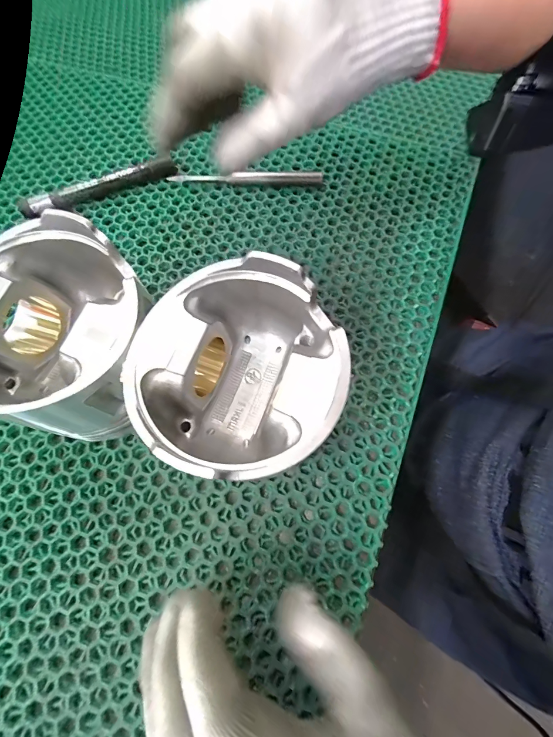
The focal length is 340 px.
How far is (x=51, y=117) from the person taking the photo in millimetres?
359

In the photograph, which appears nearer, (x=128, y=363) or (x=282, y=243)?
(x=128, y=363)

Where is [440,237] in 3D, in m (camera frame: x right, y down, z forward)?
(0.147, -0.117, 0.301)

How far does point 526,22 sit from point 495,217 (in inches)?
19.93

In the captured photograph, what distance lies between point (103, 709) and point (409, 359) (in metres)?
0.295

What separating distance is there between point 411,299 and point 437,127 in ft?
0.725

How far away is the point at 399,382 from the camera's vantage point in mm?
257

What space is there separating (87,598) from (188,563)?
64mm

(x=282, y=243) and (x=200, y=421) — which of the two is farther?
(x=282, y=243)

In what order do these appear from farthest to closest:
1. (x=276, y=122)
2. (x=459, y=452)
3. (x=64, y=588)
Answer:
(x=459, y=452), (x=64, y=588), (x=276, y=122)

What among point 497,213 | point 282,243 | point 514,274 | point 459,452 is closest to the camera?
point 282,243

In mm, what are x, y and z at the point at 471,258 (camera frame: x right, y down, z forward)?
(392, -221, 675)

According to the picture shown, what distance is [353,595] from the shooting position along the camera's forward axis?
8.29 inches

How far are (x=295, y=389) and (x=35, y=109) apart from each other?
439 millimetres

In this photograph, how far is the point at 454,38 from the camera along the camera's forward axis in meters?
0.185

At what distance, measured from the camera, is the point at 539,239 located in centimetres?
58.4

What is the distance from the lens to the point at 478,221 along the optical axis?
61.7 cm

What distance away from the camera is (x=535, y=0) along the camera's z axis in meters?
0.165

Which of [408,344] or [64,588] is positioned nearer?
[64,588]

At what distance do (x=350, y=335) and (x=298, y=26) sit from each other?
0.183 m

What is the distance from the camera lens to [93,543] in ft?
0.723

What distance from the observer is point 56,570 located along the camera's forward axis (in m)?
0.215

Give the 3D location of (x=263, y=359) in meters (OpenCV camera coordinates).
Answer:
(-0.009, -0.006, 0.230)
